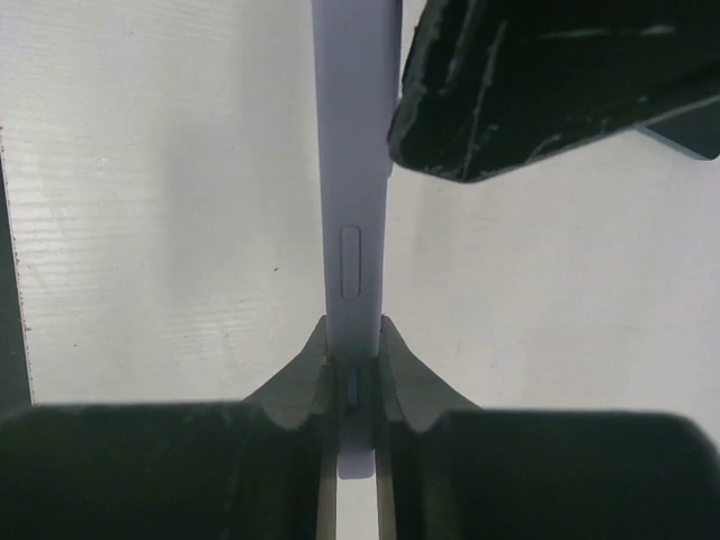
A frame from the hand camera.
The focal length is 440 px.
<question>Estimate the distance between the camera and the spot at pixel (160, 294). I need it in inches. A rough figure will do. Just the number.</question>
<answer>10</answer>
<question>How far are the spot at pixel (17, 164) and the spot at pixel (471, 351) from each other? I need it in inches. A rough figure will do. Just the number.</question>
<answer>12</answer>
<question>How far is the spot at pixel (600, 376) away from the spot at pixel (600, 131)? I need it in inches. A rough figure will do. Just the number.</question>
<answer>15</answer>
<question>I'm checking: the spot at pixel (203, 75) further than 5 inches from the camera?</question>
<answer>Yep.</answer>
